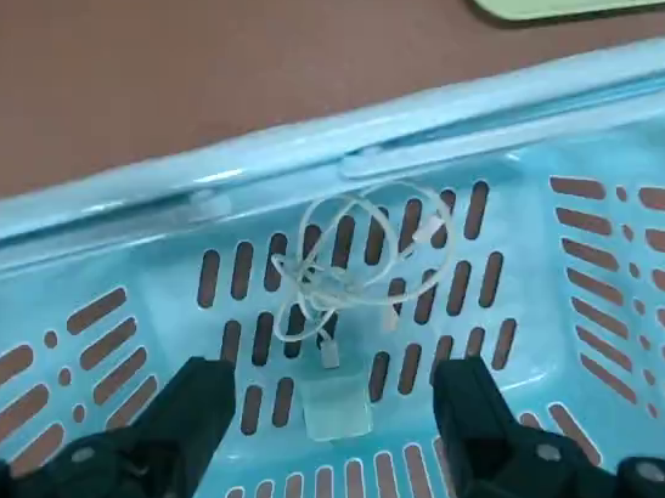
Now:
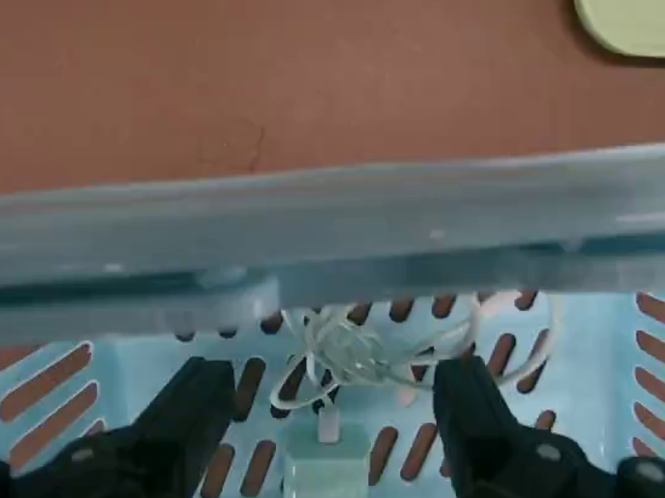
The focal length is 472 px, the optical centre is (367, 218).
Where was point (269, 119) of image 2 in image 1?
[241, 121]
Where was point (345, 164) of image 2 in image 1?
hidden
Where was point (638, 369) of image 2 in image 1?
[573, 272]
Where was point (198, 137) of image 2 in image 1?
[189, 145]
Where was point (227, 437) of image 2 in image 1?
[255, 379]
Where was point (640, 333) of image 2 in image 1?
[568, 242]
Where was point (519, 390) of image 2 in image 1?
[481, 305]
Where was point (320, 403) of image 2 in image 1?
[320, 338]
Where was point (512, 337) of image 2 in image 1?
[467, 263]
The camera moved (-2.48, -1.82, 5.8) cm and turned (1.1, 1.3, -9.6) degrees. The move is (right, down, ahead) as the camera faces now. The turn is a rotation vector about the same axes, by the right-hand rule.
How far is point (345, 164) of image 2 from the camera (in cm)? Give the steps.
Match in image 1: hidden, so can't triangulate
Depth by eye ≈ 23.1 cm
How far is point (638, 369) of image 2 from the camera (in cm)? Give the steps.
Match in image 1: (573, 272)
Lens distortion: small
With the camera's turn undone = (573, 272) rotated by (-1.1, -1.3, 9.6) degrees = (549, 313)
Shift in x = 549 - 638 = -89 px
Pixels from centre = 549 - 367 = 182 px
Depth = (focal length · move right - pixels from centre · move ahead) / shift = (472 · (-2.48) - 182 · 5.8) / (-89) = (-1170.56 - 1055.6) / (-89) = -2226.16 / (-89) = 25.0 cm
